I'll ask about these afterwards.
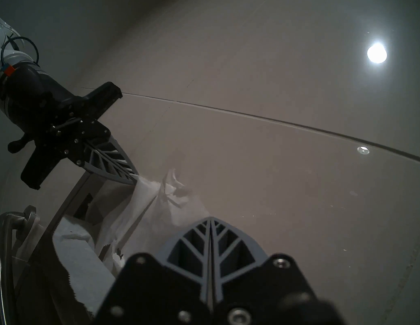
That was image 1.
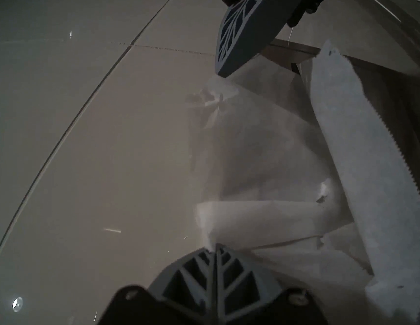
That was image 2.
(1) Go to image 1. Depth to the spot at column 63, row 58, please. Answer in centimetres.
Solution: 98.9 centimeters.
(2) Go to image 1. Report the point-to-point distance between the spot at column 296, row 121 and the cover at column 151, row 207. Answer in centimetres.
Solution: 16.2 centimeters.
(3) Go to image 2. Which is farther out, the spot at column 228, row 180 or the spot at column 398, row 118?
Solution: The spot at column 398, row 118.
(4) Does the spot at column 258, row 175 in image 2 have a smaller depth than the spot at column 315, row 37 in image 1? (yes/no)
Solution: Yes.
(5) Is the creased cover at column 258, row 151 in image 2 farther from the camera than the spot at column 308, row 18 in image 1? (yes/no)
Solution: No.
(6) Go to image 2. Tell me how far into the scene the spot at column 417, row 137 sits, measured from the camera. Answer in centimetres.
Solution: 21.2 centimeters.
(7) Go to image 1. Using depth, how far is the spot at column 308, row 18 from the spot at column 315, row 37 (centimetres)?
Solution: 5.9 centimeters.
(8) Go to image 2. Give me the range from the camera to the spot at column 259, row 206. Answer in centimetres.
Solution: 14.0 centimeters.
